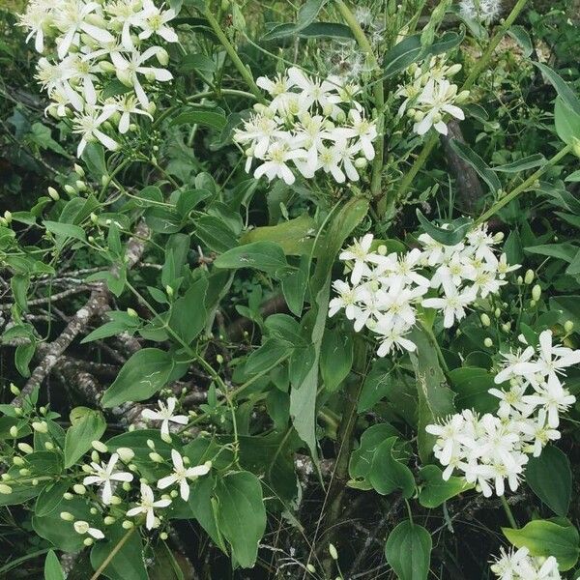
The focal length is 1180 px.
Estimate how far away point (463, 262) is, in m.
0.559
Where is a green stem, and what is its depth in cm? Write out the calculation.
Position in the image: (234, 56)
Endpoints: (205, 11), (264, 102)
Span in the image = √((264 − 205)² + (102 − 11)²) = 108 px
Real span ≈ 5.1 cm
Distance = focal length × real span / span in the image = 1180 × 5.1 / 108 = 55.7 cm
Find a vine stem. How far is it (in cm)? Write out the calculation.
Position in the image: (523, 186)
Endpoints: (476, 222), (571, 146)
Span in the image = √((571 − 476)² + (222 − 146)²) = 122 px
Real span ≈ 5.7 cm
Distance = focal length × real span / span in the image = 1180 × 5.7 / 122 = 55.1 cm
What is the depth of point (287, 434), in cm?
60.9
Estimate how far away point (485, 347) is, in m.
0.607
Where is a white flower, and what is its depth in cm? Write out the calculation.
Position in the image: (137, 69)
Endpoints: (112, 53), (165, 81)
Span in the image = √((165 − 112)² + (81 − 53)²) = 60 px
Real span ≈ 2.8 cm
Distance = focal length × real span / span in the image = 1180 × 2.8 / 60 = 55.1 cm
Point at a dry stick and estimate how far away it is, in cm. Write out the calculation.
Position in the image: (84, 316)
Endpoints: (16, 403), (148, 229)
Span in the image = √((148 − 16)² + (403 − 229)²) = 218 px
Real span ≈ 13.5 cm
Distance = focal length × real span / span in the image = 1180 × 13.5 / 218 = 73.1 cm
